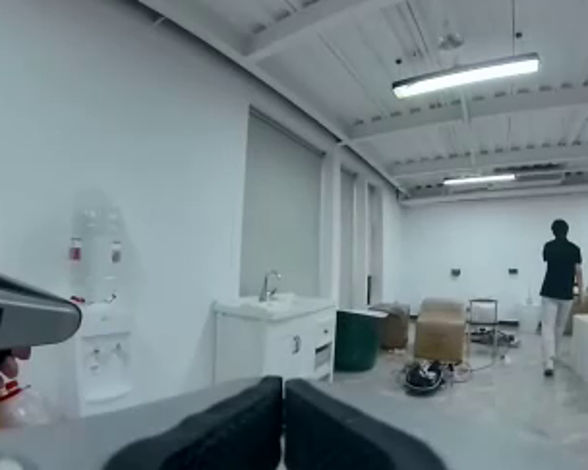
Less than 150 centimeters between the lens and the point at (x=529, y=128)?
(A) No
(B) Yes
A
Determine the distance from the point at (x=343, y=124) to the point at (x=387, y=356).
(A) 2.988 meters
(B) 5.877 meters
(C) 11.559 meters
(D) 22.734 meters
A
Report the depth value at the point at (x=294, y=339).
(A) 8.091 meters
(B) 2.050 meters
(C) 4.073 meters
B
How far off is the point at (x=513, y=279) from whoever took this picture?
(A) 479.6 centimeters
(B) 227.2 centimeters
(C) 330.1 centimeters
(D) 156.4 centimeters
A
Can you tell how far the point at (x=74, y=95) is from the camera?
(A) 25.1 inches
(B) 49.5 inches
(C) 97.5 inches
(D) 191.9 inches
B
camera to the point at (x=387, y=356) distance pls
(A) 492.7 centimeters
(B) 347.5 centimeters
B
